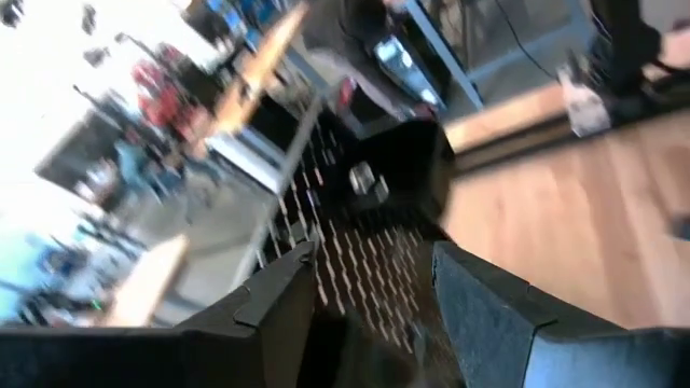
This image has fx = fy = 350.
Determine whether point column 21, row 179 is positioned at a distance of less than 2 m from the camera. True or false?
false
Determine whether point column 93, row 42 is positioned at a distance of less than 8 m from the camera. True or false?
true
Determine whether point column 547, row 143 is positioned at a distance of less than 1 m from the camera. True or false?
true
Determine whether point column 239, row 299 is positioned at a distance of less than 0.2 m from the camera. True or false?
true
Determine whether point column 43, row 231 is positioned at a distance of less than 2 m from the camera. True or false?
false
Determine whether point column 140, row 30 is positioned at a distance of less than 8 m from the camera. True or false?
true
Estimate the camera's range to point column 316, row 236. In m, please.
0.32
